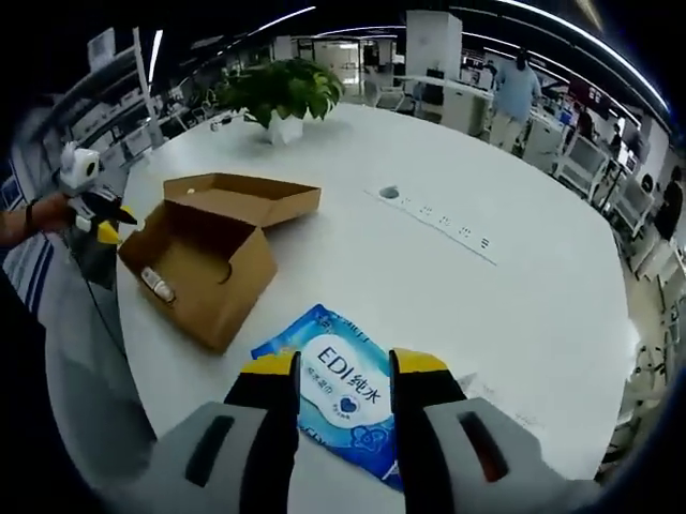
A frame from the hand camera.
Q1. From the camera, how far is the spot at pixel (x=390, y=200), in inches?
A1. 16.6 inches

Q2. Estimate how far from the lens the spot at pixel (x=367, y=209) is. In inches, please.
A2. 16.1 inches

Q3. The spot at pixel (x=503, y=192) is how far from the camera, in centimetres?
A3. 44.3 centimetres

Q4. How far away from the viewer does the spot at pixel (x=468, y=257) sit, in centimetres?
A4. 32.5 centimetres

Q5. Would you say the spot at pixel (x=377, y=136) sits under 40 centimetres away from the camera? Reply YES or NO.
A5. NO

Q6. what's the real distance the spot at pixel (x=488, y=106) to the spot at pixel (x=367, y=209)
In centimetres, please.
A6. 312.6 centimetres

